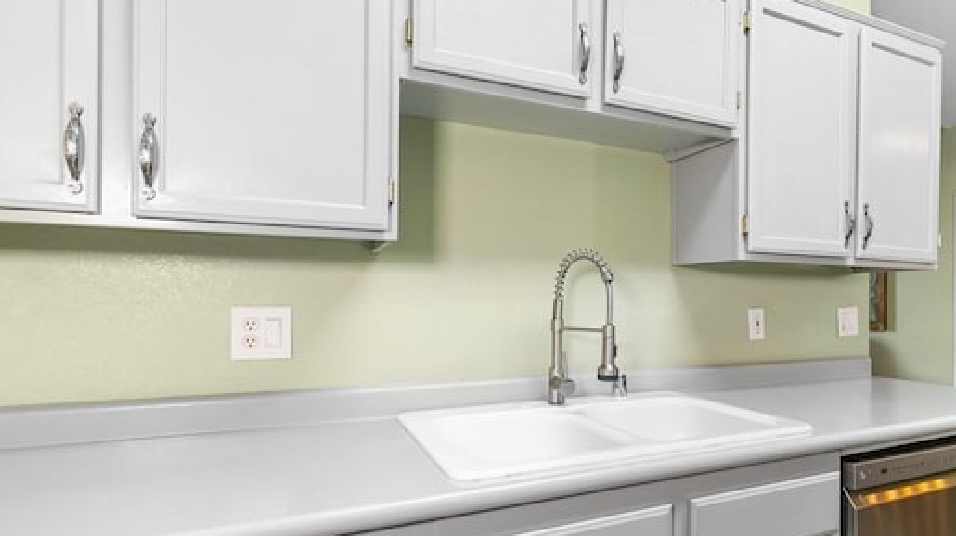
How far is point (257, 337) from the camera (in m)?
1.368
